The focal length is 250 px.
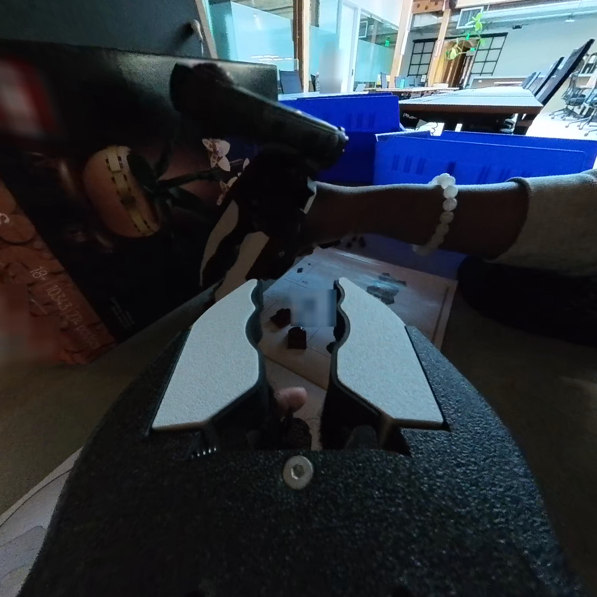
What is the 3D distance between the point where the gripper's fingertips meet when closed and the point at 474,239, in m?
0.182

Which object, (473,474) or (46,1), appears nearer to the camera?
(473,474)

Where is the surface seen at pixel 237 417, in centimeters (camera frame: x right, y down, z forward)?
(-1.6, 3.2, 6.8)

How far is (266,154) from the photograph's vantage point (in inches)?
8.24

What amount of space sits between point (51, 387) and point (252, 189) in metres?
0.218

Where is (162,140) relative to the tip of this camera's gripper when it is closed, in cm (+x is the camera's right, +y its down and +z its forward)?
(-10.2, -11.0, 4.3)

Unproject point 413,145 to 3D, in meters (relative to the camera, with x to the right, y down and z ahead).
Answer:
(0.182, -0.241, 0.396)

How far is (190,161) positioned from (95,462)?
0.221m

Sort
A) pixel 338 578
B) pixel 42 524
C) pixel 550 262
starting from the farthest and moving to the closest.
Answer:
pixel 550 262, pixel 42 524, pixel 338 578

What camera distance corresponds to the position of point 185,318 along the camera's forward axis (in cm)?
24.4

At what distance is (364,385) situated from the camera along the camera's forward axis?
0.071 m

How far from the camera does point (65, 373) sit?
0.646 ft

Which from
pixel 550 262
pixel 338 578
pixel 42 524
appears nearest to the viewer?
pixel 338 578

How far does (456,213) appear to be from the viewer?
217 mm

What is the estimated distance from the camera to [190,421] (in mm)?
63

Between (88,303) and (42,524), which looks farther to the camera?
(88,303)

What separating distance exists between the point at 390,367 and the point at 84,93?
218mm

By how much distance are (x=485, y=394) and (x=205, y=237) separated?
0.893ft

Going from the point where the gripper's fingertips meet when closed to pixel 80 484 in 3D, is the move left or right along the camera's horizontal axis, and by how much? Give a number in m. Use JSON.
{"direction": "left", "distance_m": 0.045}

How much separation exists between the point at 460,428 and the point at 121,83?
244mm

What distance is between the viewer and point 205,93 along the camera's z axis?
0.132 meters

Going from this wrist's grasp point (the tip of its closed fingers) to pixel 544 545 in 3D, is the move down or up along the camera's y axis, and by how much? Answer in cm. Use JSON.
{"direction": "down", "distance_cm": 5.2}

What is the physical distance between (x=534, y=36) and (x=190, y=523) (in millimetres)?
7416

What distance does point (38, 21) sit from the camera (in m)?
0.197

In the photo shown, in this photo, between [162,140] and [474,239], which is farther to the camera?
[474,239]

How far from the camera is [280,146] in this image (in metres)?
0.176

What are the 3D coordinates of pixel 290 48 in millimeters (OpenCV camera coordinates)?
(-126, -3985, 3995)
